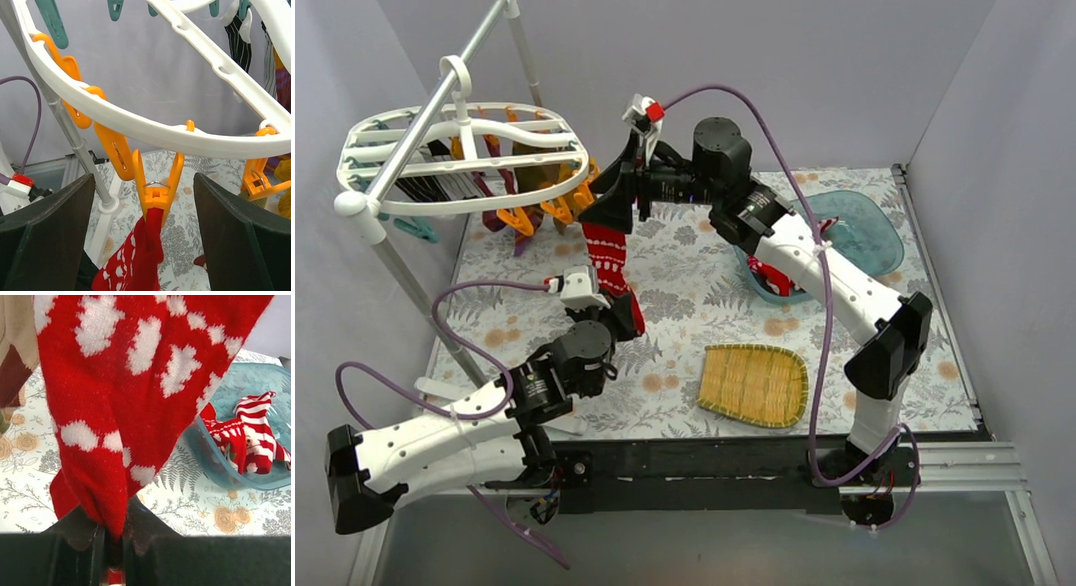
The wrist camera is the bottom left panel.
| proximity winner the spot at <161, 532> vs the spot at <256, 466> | the spot at <161, 532> |
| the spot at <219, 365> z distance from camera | 8.2 centimetres |
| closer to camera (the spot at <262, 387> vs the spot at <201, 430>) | the spot at <201, 430> |
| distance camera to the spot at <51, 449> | 40.2 centimetres |
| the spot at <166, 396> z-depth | 8.3 centimetres |
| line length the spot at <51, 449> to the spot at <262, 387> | 52.7 centimetres |
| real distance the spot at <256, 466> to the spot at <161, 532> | 46.4 centimetres |
